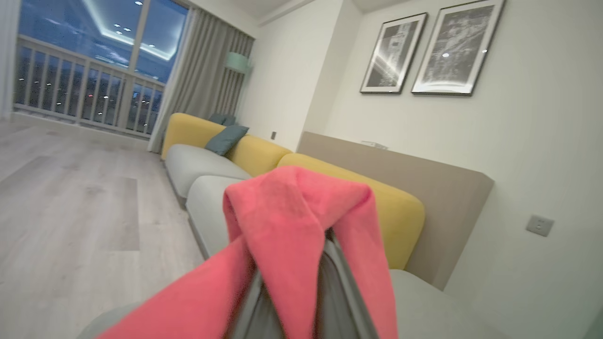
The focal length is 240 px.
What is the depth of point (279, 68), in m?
3.027
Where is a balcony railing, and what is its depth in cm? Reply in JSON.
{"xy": [76, 88], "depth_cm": 301.1}
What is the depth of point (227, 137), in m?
2.716
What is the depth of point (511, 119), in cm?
129.3
